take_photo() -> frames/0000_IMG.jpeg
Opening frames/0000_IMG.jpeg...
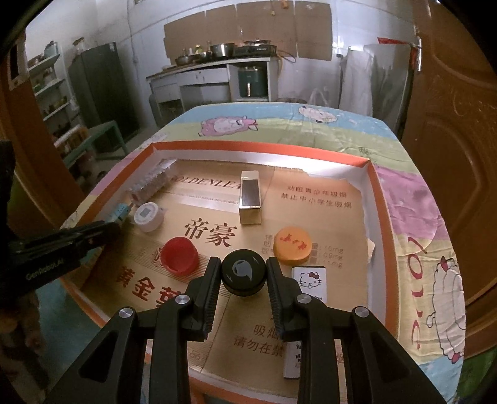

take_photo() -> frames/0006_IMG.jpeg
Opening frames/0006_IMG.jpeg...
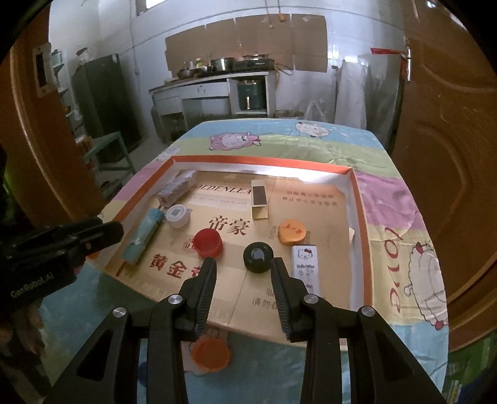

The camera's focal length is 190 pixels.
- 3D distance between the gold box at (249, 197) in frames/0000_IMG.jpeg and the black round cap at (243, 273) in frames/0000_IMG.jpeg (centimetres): 7.0
